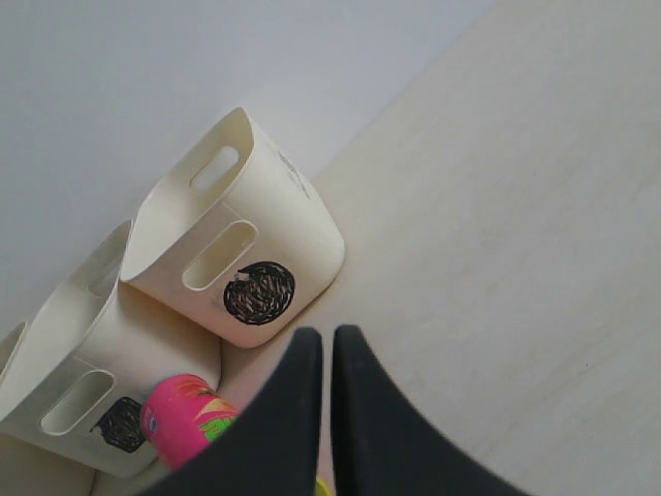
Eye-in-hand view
The spot at (343, 233) — depth? Roughly is fine. Reply in plain English.
The camera depth at the spot at (343, 233) is 55 centimeters.
The spot at (211, 136) — depth? Roughly is fine. Reply in plain English.
The camera depth at the spot at (211, 136) is 63 centimeters.
The spot at (417, 426) — depth? Roughly is fine. Reply in plain English.
The camera depth at the spot at (417, 426) is 8 centimeters.
The spot at (453, 167) — depth? Roughly is fine. Reply in plain English.
The camera depth at the spot at (453, 167) is 48 centimeters.
The spot at (84, 448) — depth? Roughly is fine. Reply in plain English.
The camera depth at the spot at (84, 448) is 48 centimeters.
The spot at (528, 374) — depth? Roughly is fine. Reply in plain English.
The camera depth at the spot at (528, 374) is 30 centimeters.
How far does the spot at (453, 167) sit from the spot at (84, 448)? Roughly is fine. Reply in plain English.
The actual distance between the spot at (84, 448) and the spot at (453, 167) is close to 43 centimeters.
